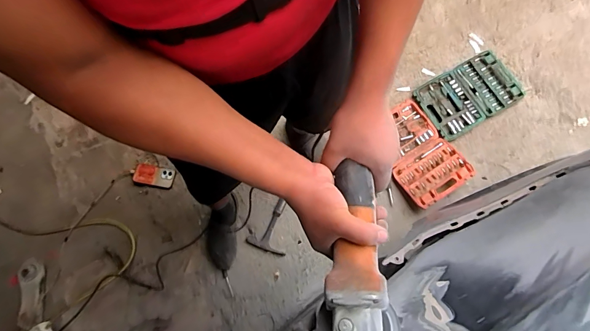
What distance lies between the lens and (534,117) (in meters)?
1.30

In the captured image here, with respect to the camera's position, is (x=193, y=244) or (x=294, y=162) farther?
(x=193, y=244)

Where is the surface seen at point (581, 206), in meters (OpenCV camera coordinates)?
(0.408, 0.059, 0.455)

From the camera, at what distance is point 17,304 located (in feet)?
4.13

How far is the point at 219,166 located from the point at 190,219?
1029 mm

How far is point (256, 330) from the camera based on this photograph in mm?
1214

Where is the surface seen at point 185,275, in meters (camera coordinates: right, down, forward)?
(-0.394, 0.401, 1.284)

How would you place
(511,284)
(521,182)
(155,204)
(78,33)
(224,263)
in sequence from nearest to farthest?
(78,33) < (511,284) < (521,182) < (224,263) < (155,204)

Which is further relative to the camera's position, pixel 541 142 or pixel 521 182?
pixel 541 142

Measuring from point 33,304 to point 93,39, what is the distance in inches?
50.94

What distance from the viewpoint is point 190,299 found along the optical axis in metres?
1.25

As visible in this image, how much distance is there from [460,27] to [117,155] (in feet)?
5.07

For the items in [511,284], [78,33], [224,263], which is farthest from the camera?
[224,263]

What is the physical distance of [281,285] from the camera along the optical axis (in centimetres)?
124.4

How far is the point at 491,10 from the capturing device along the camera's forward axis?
1.42m

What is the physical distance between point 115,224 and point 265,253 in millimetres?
592

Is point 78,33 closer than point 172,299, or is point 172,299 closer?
point 78,33

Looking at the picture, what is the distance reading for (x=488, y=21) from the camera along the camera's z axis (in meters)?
1.42

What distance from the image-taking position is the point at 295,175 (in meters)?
0.40

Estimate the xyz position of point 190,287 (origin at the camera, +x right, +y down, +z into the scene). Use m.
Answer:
(-0.372, 0.438, 1.267)

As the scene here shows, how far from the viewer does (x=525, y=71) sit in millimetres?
1331

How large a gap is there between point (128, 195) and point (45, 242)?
1.028 feet

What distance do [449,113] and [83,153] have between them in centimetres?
146.5
